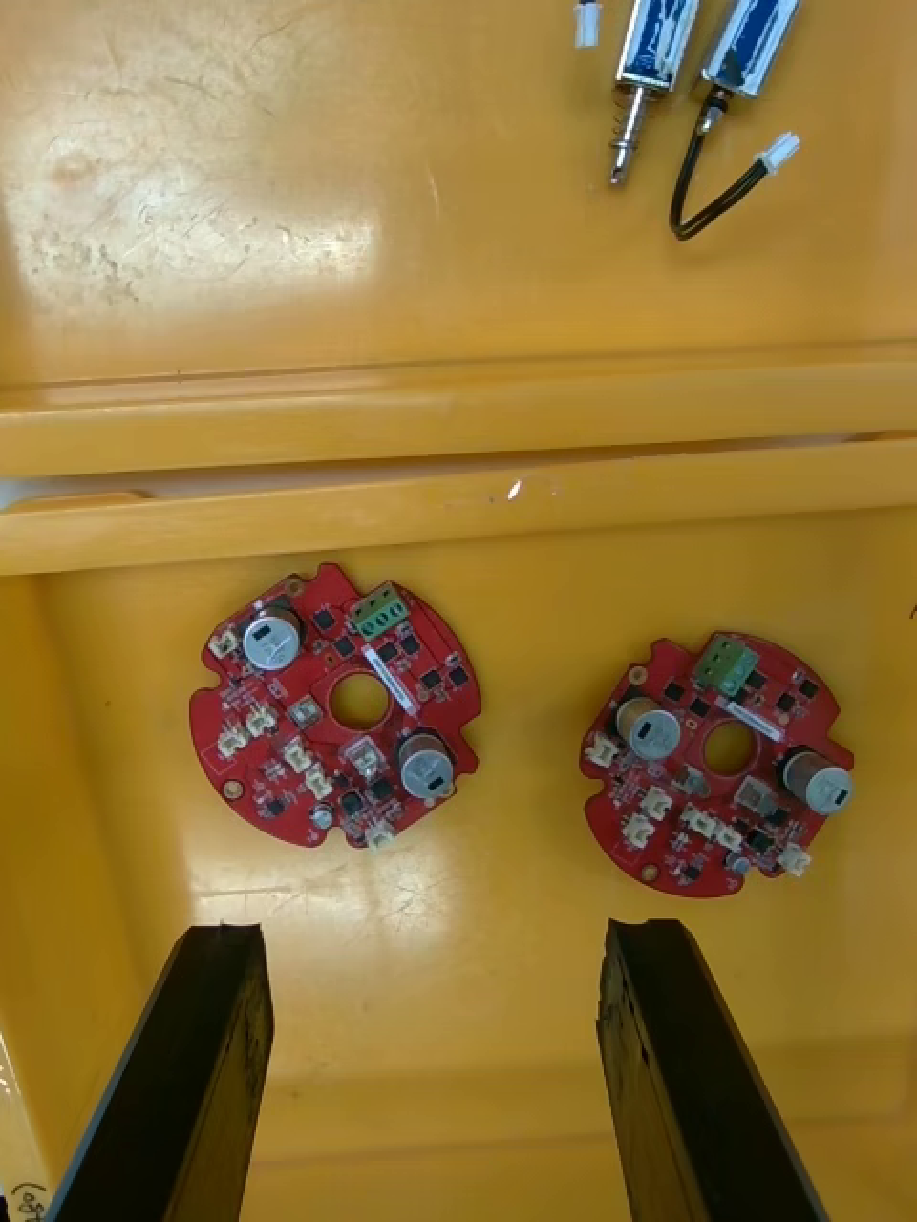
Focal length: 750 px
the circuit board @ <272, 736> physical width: 9.2 centimeters
